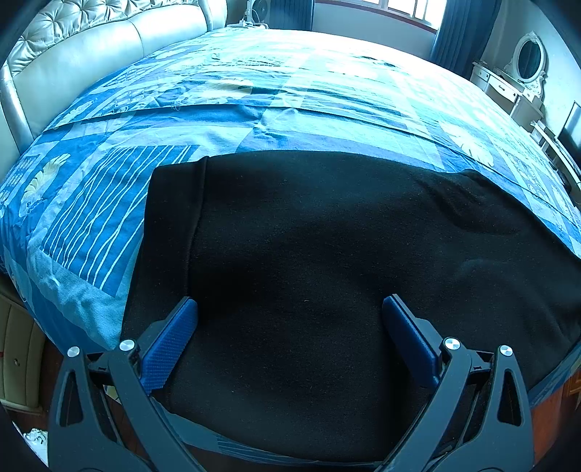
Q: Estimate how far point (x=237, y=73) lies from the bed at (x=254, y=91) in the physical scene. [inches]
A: 4.9 inches
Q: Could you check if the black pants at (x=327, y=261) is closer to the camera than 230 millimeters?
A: yep
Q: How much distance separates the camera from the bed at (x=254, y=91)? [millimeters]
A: 288 millimeters
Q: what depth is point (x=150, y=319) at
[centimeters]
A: 9.8 centimeters
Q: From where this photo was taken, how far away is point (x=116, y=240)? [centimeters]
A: 13.7 centimeters
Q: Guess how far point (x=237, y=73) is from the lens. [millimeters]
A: 348 millimeters
